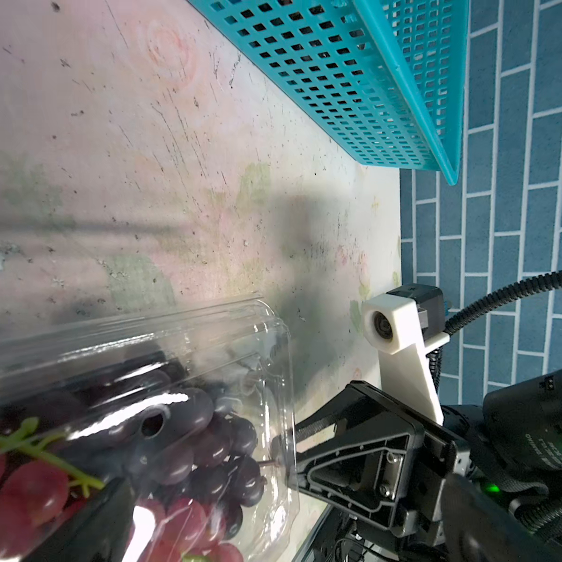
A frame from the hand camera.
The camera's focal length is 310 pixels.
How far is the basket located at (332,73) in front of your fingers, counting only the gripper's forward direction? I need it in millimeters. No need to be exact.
The basket located at (332,73) is 193 millimetres ahead.

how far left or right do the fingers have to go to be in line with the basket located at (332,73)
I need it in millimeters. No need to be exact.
Estimate: 31 millimetres to the right.

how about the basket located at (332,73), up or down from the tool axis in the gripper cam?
Go up to aim at the basket located at (332,73).

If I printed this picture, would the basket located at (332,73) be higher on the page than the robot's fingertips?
Yes.

